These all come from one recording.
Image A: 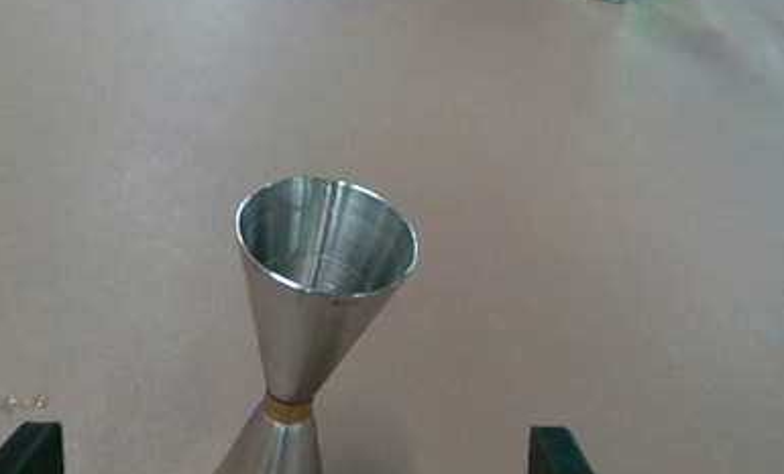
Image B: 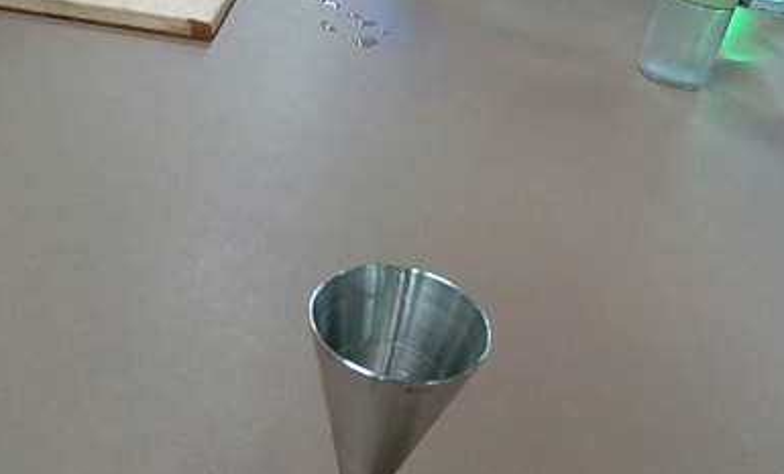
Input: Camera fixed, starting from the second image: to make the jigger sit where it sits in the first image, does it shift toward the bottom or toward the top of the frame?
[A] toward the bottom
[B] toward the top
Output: [B]
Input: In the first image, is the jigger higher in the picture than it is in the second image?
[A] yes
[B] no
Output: [A]
